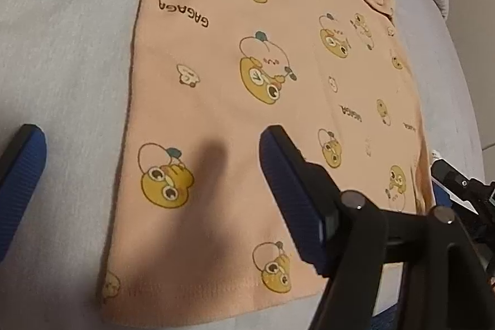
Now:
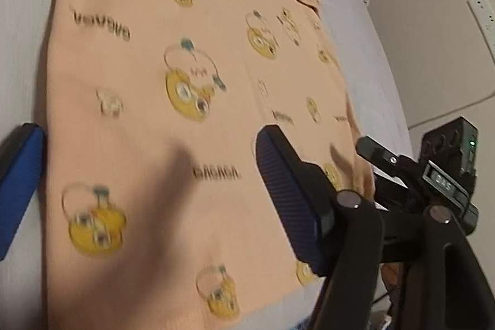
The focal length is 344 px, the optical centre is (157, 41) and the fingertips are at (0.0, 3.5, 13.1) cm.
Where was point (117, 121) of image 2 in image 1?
[194, 92]
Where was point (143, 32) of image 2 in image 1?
[220, 22]
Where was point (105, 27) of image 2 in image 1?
[186, 15]
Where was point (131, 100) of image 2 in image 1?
[207, 76]
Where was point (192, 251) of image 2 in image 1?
[251, 223]
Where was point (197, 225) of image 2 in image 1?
[260, 197]
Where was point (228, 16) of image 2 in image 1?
[301, 15]
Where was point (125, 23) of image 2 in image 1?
[204, 13]
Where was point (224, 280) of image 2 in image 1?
[280, 255]
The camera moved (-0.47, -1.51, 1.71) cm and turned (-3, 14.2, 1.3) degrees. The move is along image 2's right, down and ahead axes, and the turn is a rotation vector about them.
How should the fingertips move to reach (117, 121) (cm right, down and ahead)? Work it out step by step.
Match in image 1: (194, 92)
Lens distortion: small
Corrected for the turn = (194, 92) rotated by (3, -14.2, -1.3) degrees = (109, 74)
Shift in y = 74 - 121 = -47 px
Pixels from centre = 74 - 41 = 33 px
Depth = (focal length · move down - pixels from centre · move ahead) / shift = (344 · (-1.51) - 33 · 1.71) / (-47) = (-519.44 - 56.43) / (-47) = -575.87 / (-47) = 12.3 cm
Right of the camera = (x - centre x) · depth / focal length = (117 - 157) · 12.3 / 344 = -1.4 cm
Down from the camera = (y - centre y) · depth / focal length = (121 - 41) · 12.3 / 344 = 2.9 cm
From the fingertips = (right, down, depth) - fingertips = (-1.4, 2.9, 12.3) - (0.0, 3.5, 13.1) = (-1.4, -0.6, -0.8) cm
Would closing now pinch that exact spot? yes
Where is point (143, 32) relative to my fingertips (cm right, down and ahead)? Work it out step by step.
Match in image 1: (220, 22)
Lens distortion: small
Corrected for the turn = (220, 22) rotated by (3, -14.2, -1.3) degrees = (133, 4)
Shift in y = 4 - 32 = -28 px
Pixels from centre = 4 - 41 = -37 px
Depth = (focal length · move down - pixels from centre · move ahead) / shift = (344 · (-1.51) - (-37) · 1.71) / (-28) = (-519.44 - (-63.27)) / (-28) = -456.17 / (-28) = 16.3 cm
Right of the camera = (x - centre x) · depth / focal length = (143 - 157) · 16.3 / 344 = -0.7 cm
Down from the camera = (y - centre y) · depth / focal length = (32 - 41) · 16.3 / 344 = -0.4 cm
From the fingertips = (right, down, depth) - fingertips = (-0.7, -0.4, 16.3) - (0.0, 3.5, 13.1) = (-0.7, -3.9, 3.2) cm
Would closing now pinch that exact spot? no
